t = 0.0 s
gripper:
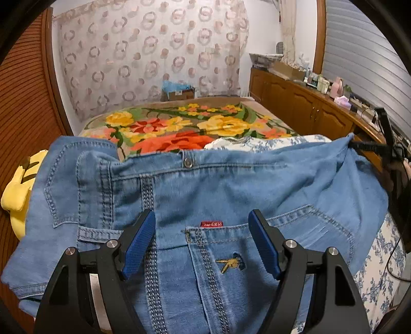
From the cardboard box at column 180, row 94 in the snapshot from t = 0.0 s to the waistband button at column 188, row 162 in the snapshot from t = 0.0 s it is 61.8 inches.
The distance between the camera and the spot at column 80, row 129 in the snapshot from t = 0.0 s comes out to 60.7 inches.
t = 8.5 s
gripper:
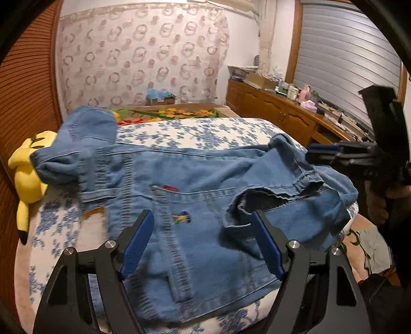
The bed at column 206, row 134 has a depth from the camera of 15.3 inches.
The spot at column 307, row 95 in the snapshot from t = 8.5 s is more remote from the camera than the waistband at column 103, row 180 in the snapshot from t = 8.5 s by 41.4 inches.
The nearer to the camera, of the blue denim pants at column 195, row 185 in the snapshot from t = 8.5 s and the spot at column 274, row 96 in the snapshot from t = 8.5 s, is the blue denim pants at column 195, row 185 in the snapshot from t = 8.5 s.
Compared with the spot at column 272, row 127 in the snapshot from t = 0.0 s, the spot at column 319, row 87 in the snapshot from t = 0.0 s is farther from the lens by 7.4 inches.
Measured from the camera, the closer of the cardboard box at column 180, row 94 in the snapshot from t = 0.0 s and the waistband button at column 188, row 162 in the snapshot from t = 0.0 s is the waistband button.
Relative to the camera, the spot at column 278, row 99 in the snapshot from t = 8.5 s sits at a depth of 53.1 inches.
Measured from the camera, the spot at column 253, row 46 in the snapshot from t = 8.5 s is 67.5 inches away.
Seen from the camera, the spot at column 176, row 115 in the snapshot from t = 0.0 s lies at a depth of 38.6 inches.
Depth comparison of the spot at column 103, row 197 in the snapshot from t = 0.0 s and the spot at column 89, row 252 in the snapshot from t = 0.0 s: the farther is the spot at column 103, row 197 in the snapshot from t = 0.0 s.
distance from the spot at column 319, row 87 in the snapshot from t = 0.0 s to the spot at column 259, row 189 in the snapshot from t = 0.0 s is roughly 67.1 inches
